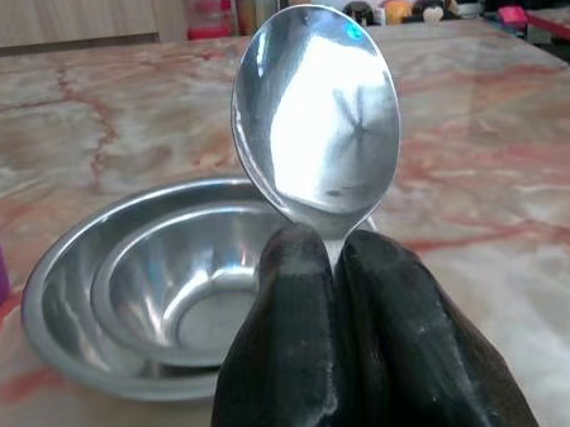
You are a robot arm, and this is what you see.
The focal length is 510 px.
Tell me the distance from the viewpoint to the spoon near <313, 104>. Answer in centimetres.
11.7 centimetres
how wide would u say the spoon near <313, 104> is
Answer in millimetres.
46 millimetres
